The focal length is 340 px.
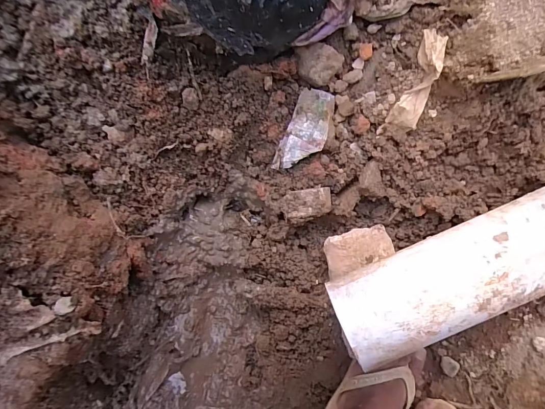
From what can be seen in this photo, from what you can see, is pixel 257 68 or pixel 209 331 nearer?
pixel 257 68

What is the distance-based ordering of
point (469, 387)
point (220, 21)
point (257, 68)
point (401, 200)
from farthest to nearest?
1. point (469, 387)
2. point (401, 200)
3. point (257, 68)
4. point (220, 21)

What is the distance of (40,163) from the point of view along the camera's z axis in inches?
16.34

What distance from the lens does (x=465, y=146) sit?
1.505ft

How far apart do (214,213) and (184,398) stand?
31.5 cm

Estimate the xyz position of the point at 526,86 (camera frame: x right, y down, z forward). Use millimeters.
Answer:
(311, -144, 390)

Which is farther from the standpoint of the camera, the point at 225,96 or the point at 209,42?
the point at 225,96

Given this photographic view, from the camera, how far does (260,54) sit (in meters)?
0.41

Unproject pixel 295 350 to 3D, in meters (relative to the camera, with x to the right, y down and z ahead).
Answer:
(0.041, 0.244, 0.568)

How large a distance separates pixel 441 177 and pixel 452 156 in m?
0.03

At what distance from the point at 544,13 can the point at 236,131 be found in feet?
1.23

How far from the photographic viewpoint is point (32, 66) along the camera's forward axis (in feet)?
1.37

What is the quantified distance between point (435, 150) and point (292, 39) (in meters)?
0.24

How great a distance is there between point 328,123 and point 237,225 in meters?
0.20

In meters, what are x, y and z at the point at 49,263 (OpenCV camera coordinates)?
(-0.225, 0.060, 0.373)

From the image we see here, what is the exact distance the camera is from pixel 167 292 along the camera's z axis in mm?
530

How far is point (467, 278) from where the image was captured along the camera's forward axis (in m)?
0.36

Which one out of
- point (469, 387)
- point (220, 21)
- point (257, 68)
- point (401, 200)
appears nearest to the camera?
point (220, 21)

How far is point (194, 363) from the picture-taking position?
58.0cm

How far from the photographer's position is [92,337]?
1.440ft

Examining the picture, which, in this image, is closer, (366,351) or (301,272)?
(366,351)

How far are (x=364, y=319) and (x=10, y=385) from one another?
0.38 m

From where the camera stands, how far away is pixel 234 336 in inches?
22.68
